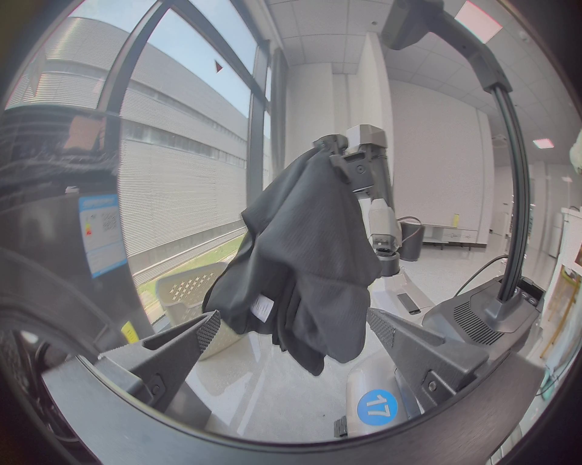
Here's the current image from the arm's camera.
Distance of the surface at [250, 127] from camera < 3.6 meters?
Options: No | Yes

Yes

i need the depth for the surface at [205, 165]
Options: 3.15 meters | 0.60 meters | 1.04 meters | 1.81 meters

1.04 meters

Looking at this photo, what's the depth of the surface at [255, 132]?
Options: 0.77 meters | 3.54 meters | 1.65 meters

1.65 meters

